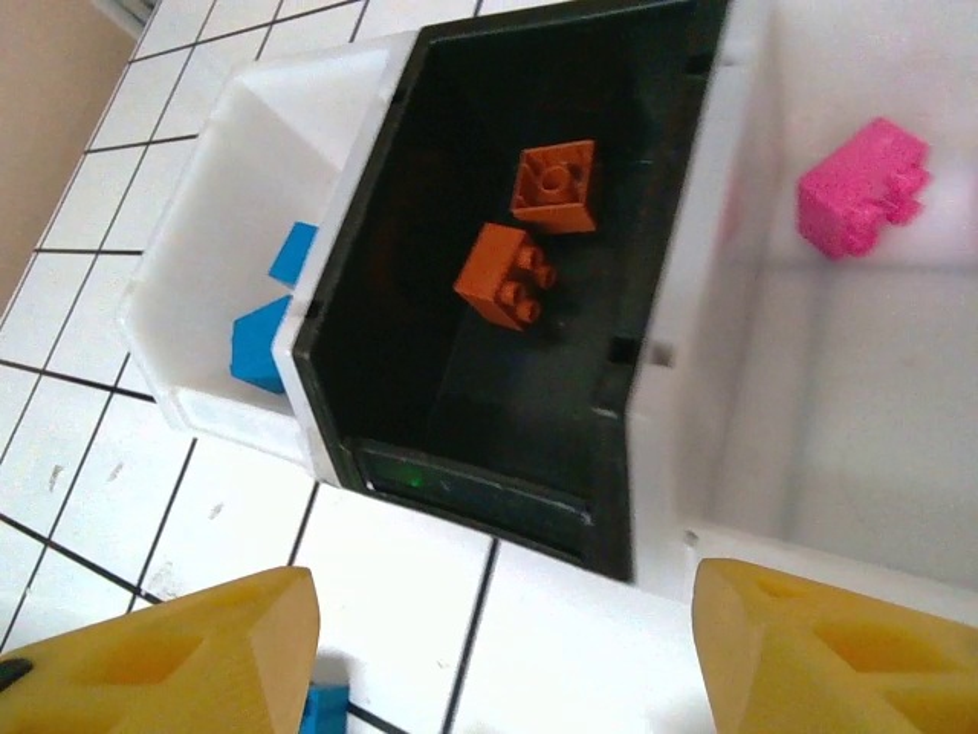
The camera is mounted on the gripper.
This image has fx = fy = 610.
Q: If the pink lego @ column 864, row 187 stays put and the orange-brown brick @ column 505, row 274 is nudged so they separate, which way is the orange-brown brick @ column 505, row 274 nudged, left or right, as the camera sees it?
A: Left.
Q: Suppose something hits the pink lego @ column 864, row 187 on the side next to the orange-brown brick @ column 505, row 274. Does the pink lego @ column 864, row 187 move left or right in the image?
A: Right.
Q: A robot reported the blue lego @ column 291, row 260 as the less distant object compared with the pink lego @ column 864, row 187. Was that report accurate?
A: No.
